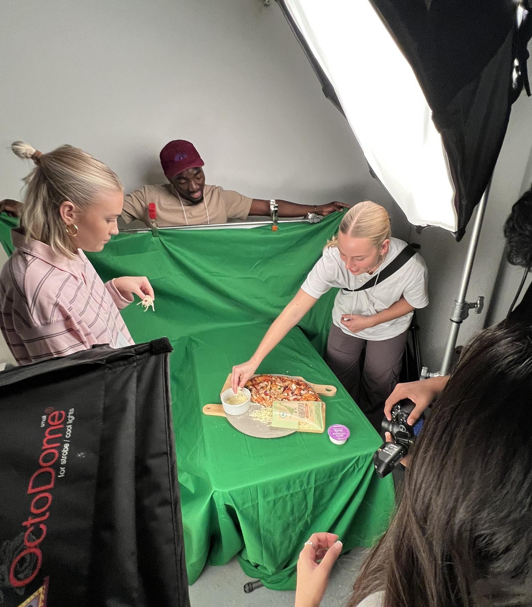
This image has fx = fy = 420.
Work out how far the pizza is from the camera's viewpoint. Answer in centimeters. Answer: About 159 cm.
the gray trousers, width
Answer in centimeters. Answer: About 35 cm.
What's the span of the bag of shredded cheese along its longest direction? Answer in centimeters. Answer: About 18 cm.
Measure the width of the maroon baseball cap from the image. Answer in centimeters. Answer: About 17 cm.
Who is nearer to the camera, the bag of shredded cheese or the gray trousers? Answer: The bag of shredded cheese.
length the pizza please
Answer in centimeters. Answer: About 27 cm.
